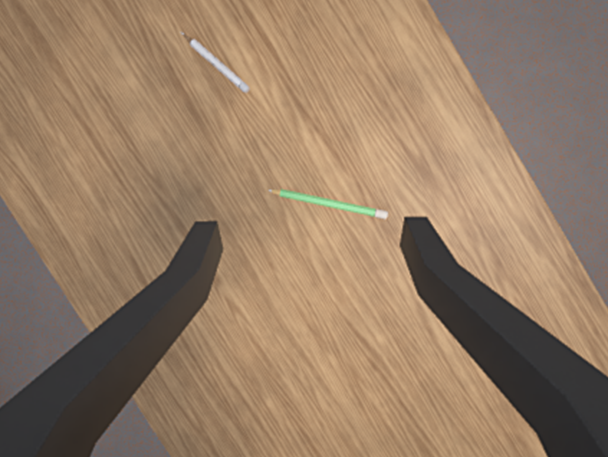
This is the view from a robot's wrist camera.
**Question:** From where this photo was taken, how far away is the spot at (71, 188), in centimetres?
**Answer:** Approximately 41.4 cm.

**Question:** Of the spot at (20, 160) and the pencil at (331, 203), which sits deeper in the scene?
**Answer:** The spot at (20, 160).

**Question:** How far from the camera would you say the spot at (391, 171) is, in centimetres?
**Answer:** Approximately 34.8 cm.

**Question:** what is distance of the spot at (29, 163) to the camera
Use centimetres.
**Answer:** Approximately 41.7 cm.

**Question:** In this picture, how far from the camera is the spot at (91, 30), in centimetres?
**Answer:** Approximately 37.4 cm.

